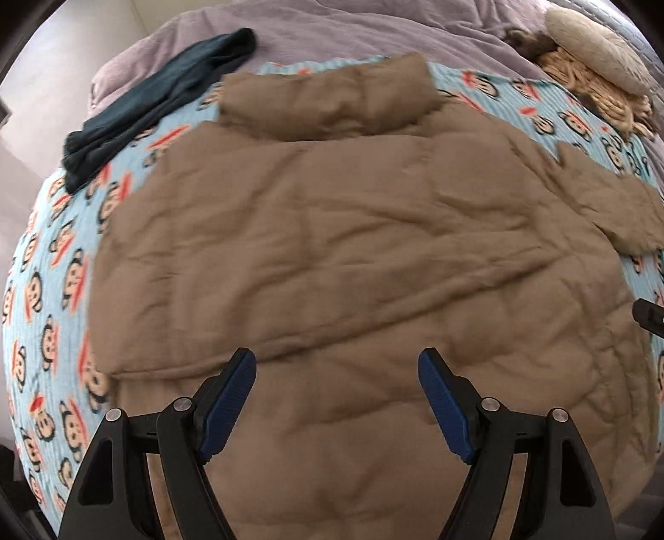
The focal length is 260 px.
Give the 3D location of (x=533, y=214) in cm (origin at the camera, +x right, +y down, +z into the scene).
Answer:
(18.0, -5.2, 18.0)

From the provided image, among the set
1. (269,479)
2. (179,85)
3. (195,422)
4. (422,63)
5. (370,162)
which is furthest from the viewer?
(179,85)

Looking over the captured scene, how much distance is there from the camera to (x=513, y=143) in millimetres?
212

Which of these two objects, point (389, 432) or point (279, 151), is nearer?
point (389, 432)

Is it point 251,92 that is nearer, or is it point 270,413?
point 270,413

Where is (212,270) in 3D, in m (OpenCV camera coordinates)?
(-0.075, -0.001, 0.153)

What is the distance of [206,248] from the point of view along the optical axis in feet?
0.523

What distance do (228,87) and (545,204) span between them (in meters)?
0.338

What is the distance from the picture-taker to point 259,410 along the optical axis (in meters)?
0.135

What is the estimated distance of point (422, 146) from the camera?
198 mm

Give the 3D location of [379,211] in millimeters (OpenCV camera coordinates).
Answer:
(30, -38, 165)

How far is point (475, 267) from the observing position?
0.155 meters

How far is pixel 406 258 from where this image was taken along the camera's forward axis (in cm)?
15.5

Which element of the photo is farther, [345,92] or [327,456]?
[345,92]

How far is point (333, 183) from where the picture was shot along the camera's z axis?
0.173m

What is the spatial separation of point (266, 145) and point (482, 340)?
215 mm

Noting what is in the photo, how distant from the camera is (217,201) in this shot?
17.0cm

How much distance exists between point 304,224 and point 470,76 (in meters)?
0.433

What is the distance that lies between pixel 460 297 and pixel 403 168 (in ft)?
0.335

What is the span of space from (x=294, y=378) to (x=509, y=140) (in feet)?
1.014

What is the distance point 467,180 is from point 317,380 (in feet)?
0.599

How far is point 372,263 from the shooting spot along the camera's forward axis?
153mm

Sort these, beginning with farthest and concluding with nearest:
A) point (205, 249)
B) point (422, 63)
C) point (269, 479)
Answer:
point (422, 63) → point (205, 249) → point (269, 479)
